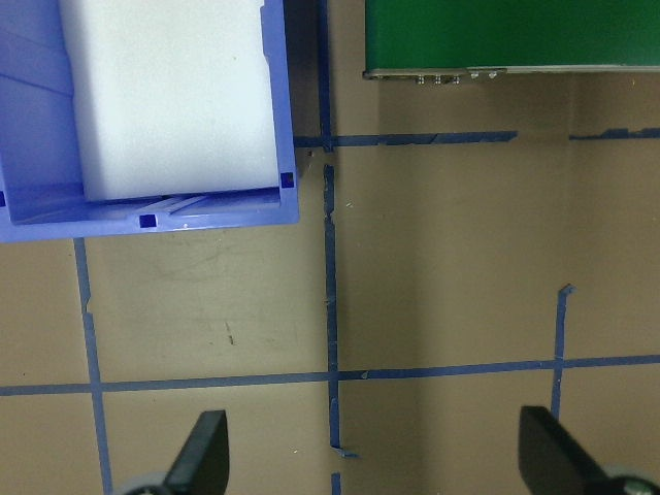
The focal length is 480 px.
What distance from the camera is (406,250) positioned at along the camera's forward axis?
18.65 inches

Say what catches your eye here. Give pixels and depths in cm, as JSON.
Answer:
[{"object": "white foam slab", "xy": [170, 93], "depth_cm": 41.6}]

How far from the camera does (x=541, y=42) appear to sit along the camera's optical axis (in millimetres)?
371

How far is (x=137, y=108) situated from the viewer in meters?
0.417

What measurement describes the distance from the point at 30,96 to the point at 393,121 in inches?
11.73

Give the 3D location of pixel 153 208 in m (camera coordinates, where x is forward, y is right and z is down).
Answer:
(0.352, -0.134, -0.029)

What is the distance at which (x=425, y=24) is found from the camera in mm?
365

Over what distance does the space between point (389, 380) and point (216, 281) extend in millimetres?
207

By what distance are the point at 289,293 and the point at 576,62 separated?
1.054 ft

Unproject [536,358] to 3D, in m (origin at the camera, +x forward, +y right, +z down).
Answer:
(0.505, 0.214, 0.117)

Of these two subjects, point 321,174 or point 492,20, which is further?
point 321,174

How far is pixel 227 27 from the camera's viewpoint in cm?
40.7

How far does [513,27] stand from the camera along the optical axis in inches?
14.49

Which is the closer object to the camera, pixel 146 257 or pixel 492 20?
pixel 492 20

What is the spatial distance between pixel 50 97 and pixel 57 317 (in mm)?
215

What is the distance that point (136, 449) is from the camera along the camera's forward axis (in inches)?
19.95

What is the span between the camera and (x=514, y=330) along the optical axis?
49.7 centimetres

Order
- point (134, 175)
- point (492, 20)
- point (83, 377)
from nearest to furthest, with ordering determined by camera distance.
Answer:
point (492, 20) < point (134, 175) < point (83, 377)
